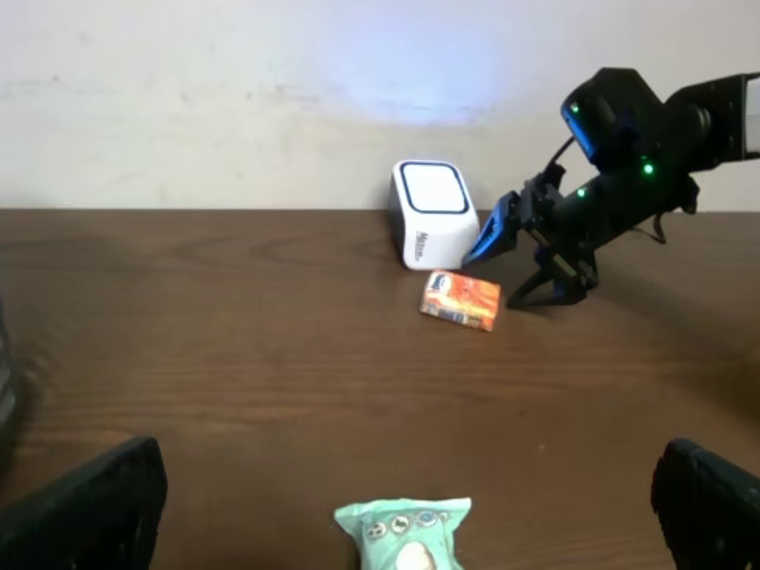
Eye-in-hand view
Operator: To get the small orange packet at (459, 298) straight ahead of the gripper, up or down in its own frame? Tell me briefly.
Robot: You'd move down.
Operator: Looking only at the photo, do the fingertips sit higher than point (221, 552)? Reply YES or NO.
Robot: YES.
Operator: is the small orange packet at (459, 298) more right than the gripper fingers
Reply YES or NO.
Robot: YES
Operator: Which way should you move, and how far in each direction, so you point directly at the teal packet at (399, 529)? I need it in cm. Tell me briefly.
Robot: Approximately 0.3 cm to the left and 19.2 cm down.
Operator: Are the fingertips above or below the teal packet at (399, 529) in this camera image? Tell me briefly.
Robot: In the camera image, the fingertips are above the teal packet at (399, 529).
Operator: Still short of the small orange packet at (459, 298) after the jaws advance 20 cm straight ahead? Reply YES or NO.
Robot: YES
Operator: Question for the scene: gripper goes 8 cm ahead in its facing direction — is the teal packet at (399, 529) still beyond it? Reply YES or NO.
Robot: YES
